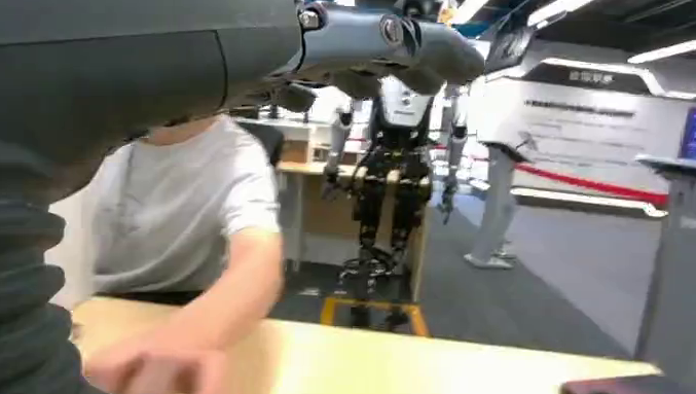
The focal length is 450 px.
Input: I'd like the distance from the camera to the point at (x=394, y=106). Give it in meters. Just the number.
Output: 2.0
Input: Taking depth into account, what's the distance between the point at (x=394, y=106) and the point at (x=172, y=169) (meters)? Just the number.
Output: 1.4
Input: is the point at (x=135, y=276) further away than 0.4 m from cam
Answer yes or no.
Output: yes
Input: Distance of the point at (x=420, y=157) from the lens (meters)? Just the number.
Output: 2.1
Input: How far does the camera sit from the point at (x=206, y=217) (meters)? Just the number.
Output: 0.7
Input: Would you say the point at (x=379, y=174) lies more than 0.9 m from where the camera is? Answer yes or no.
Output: yes
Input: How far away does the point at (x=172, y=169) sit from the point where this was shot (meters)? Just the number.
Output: 0.7
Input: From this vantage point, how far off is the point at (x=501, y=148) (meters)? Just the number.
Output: 3.3
